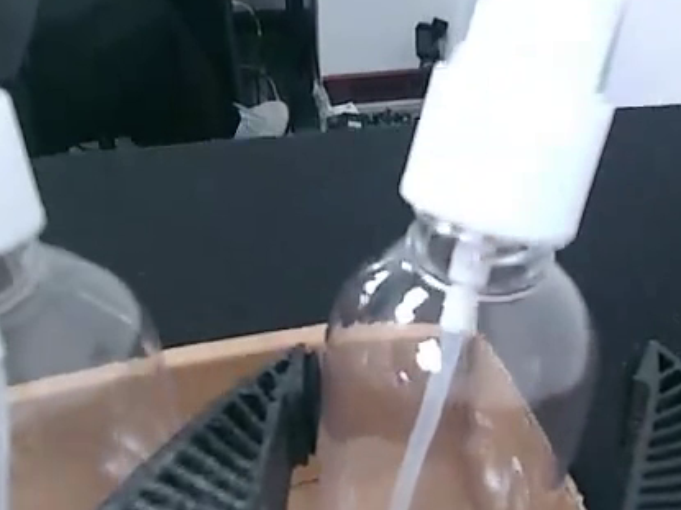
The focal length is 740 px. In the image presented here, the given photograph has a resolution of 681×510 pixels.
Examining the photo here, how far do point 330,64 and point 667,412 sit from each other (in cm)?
168.9

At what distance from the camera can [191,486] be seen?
0.097m

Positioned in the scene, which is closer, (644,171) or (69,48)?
(644,171)

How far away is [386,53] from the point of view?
5.604ft

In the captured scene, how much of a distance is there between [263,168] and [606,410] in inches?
6.24

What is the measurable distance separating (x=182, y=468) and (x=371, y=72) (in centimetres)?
169.6

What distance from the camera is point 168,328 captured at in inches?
9.30

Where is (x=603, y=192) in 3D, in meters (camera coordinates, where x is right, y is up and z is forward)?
(0.101, 0.024, 0.281)

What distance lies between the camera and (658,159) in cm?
29.6

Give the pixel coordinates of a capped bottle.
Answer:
(440, 441)

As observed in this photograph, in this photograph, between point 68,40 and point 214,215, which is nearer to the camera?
point 214,215

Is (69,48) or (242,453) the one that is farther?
(69,48)

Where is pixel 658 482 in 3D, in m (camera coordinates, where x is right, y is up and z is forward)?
(0.040, -0.029, 0.091)

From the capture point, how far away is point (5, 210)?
0.101 m

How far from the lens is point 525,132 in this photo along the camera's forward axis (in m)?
0.089

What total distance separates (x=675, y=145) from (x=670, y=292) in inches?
3.68

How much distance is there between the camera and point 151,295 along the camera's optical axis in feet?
0.808

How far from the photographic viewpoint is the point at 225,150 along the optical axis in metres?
0.306
